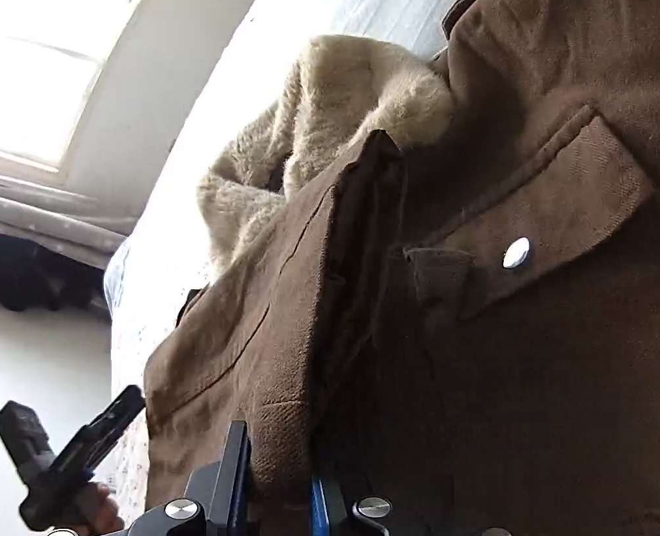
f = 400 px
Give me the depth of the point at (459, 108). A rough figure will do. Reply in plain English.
The point at (459, 108) sits 7 in from the camera.
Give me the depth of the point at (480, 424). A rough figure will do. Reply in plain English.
The point at (480, 424) sits 5 in from the camera.
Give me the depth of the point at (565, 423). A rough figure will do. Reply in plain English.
The point at (565, 423) sits 4 in from the camera.
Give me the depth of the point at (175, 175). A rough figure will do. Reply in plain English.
The point at (175, 175) sits 37 in from the camera.
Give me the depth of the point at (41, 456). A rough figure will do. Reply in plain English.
The point at (41, 456) sits 10 in from the camera.
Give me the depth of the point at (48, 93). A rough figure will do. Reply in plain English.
The point at (48, 93) sits 60 in from the camera.
